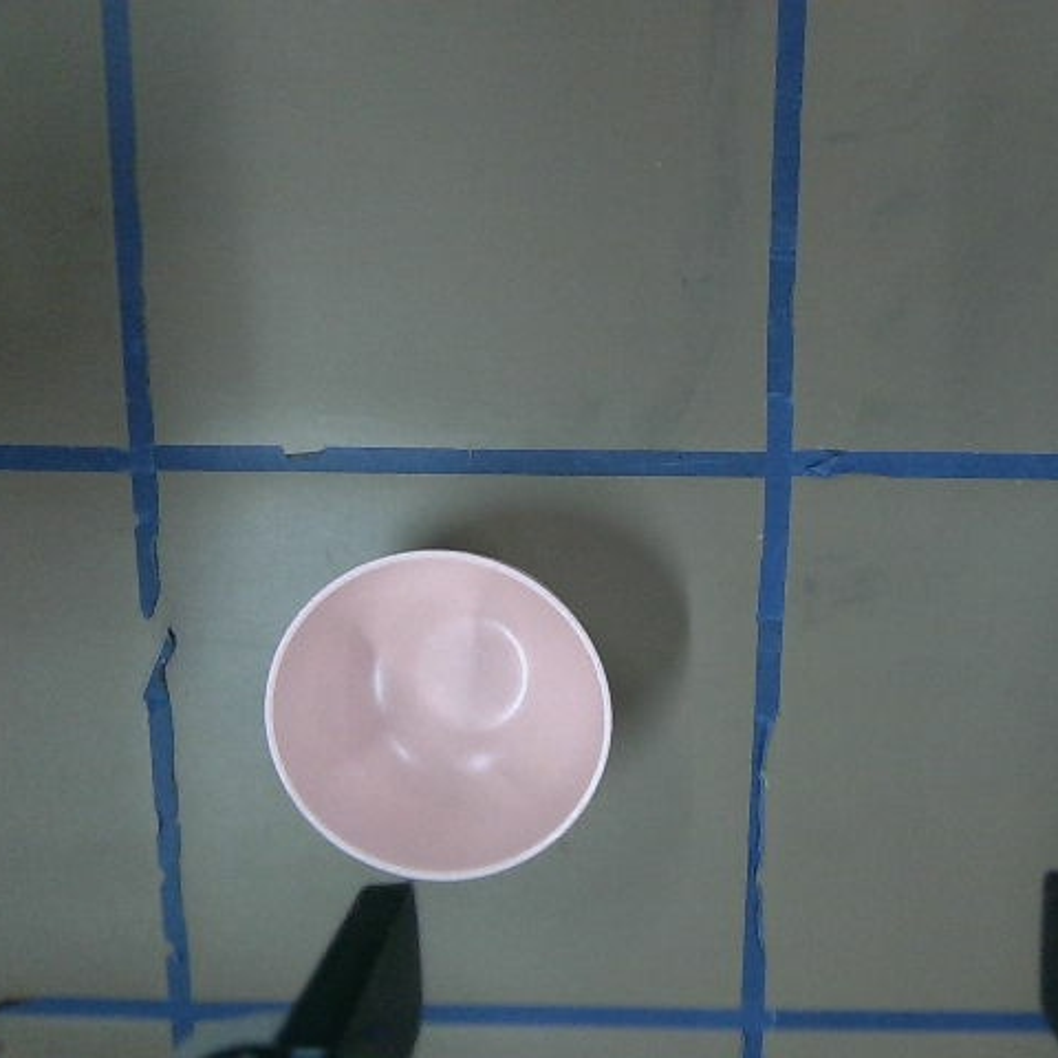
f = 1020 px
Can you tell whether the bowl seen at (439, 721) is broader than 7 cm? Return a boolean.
true
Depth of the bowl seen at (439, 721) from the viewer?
About 40.7 cm.
